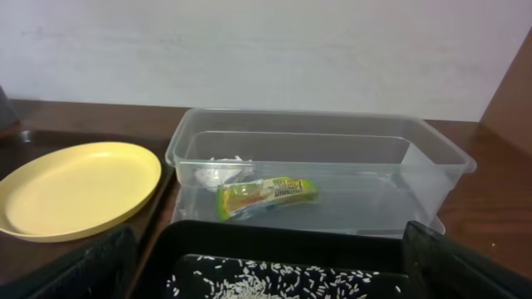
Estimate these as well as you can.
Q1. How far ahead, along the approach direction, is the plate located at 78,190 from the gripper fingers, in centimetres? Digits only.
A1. 22.0

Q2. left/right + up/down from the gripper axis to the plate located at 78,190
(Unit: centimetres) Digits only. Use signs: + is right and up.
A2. [-24.2, -12.3]

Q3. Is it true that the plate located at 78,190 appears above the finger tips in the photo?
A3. yes

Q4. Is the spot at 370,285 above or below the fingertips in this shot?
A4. below

